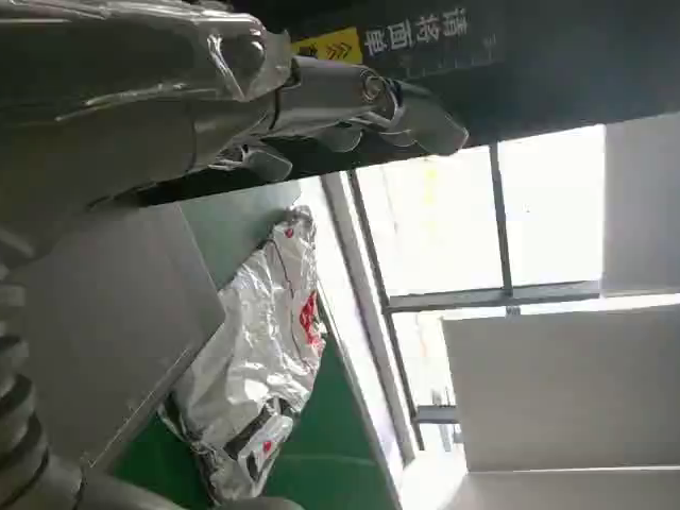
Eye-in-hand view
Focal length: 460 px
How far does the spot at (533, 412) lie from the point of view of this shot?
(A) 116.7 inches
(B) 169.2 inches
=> A
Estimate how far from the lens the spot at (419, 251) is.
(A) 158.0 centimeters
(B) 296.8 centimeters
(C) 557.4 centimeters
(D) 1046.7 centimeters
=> B
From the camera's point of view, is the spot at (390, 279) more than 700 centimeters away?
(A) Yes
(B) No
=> B
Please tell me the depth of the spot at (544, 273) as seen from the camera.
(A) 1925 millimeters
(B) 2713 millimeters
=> B
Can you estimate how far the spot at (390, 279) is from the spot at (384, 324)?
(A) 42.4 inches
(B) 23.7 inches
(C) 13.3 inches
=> C
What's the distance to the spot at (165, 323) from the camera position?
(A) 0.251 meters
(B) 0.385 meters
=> B
